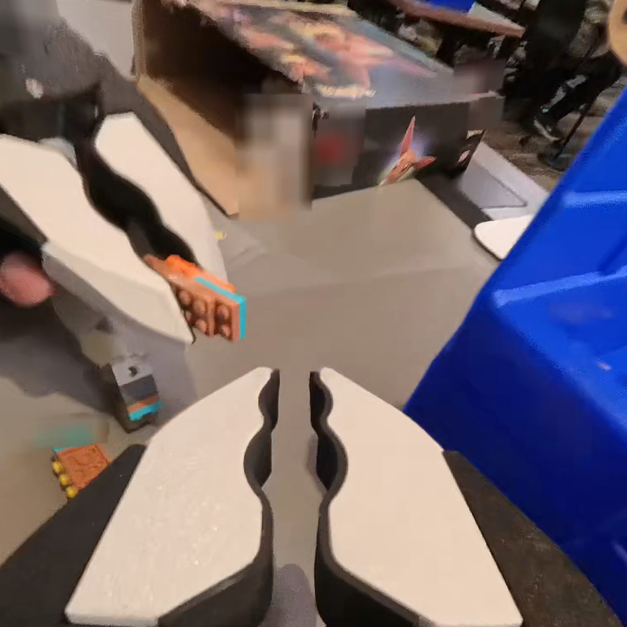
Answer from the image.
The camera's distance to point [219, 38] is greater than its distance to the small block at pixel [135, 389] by 36 cm.
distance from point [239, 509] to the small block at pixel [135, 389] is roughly 14 cm
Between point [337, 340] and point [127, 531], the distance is 24 cm.
